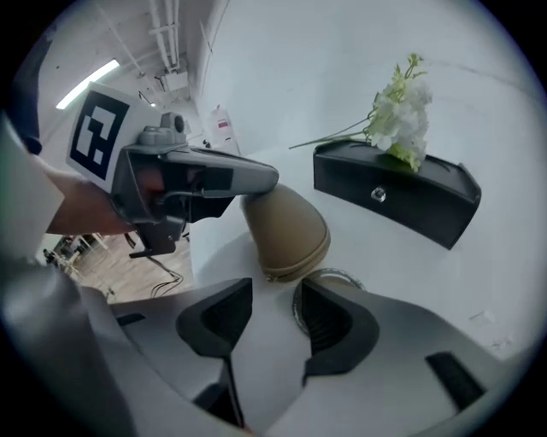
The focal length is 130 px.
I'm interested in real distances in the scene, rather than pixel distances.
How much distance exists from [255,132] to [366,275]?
127.5 cm

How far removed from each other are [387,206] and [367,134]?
11.3 cm

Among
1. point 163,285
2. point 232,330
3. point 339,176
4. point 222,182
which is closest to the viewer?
point 232,330

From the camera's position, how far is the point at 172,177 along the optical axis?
3.15 inches

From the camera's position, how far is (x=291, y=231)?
0.351 feet

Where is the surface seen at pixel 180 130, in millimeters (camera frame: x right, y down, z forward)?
(-99, -90, 100)

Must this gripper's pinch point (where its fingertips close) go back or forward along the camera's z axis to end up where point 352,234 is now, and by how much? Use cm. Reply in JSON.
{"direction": "forward", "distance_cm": 4.9}

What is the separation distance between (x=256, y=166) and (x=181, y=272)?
1.65 meters

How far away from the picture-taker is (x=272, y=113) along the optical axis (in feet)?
2.38

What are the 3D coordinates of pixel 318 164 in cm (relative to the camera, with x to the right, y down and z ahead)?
(7.4, -9.4, 21.4)

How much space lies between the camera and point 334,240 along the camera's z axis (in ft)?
0.51

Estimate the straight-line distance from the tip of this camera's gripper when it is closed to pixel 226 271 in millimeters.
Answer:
74

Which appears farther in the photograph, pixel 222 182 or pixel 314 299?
pixel 222 182

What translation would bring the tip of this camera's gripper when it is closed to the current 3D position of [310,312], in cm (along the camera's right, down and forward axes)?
(3.0, 1.2, -3.2)

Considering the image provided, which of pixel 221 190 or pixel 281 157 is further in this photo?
pixel 281 157

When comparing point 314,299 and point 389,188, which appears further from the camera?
point 389,188

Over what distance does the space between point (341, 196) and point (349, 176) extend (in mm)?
43

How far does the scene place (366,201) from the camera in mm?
173

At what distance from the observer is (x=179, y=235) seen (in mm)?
116

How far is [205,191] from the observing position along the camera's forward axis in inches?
3.75

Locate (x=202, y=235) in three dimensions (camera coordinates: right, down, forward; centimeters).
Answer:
(-13.5, 3.4, 21.9)

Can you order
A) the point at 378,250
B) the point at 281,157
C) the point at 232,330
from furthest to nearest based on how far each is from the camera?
the point at 281,157
the point at 378,250
the point at 232,330

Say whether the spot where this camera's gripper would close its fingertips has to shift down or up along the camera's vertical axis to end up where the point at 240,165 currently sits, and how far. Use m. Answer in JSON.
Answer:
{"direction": "up", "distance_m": 0.097}

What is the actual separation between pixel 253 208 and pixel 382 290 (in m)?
0.15

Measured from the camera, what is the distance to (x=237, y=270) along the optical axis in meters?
0.15

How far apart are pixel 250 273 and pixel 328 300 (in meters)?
0.11

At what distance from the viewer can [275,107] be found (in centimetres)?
66.9
